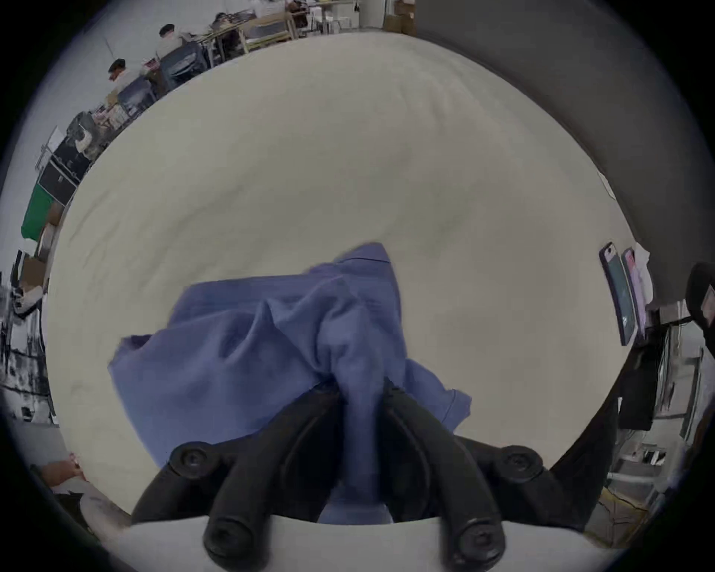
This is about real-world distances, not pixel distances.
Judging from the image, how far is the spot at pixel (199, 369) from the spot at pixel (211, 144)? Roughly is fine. 31 cm or so.
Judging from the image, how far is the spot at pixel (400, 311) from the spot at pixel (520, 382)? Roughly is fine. 13 cm or so.
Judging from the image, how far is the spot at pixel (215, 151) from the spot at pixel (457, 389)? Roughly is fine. 38 cm or so.
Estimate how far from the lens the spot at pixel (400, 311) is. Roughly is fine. Roughly 15 cm.
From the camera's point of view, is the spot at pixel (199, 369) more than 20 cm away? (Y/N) N
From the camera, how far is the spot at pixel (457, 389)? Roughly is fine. The depth is 14 cm.
